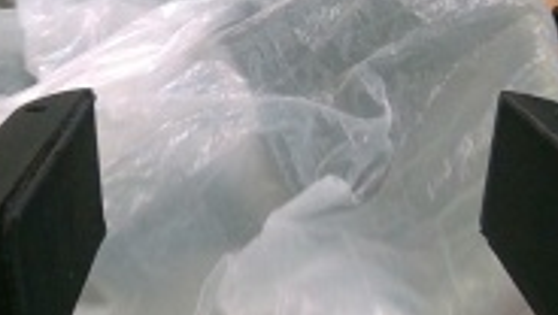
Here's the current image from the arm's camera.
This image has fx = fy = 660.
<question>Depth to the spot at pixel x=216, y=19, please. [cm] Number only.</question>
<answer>19.3</answer>
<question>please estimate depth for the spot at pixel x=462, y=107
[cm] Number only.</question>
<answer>18.4</answer>
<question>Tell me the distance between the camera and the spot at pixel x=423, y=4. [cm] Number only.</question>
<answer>19.6</answer>
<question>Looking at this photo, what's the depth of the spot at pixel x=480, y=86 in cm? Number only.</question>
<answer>18.6</answer>
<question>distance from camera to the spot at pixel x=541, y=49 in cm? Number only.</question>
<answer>18.6</answer>
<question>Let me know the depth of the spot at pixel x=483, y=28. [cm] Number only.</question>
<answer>19.2</answer>
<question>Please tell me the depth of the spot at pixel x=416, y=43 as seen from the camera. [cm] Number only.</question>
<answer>19.4</answer>
